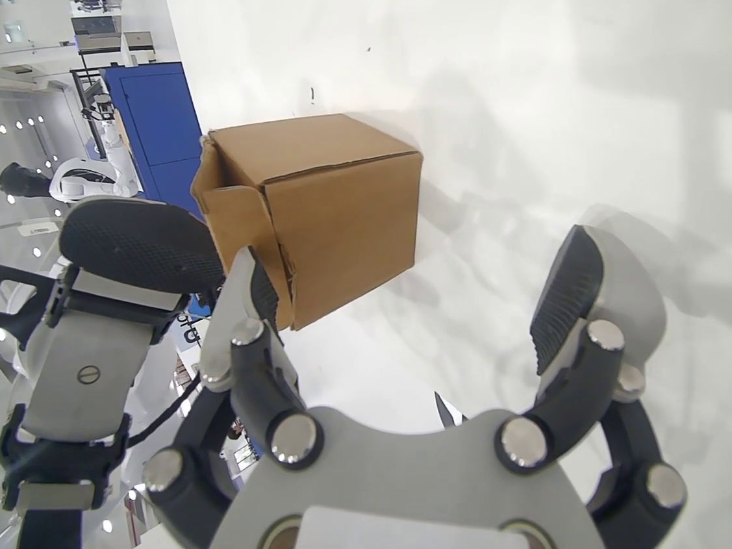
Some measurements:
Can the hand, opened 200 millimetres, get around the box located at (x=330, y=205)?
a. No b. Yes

b

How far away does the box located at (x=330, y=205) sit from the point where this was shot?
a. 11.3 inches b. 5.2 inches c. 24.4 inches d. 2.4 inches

b

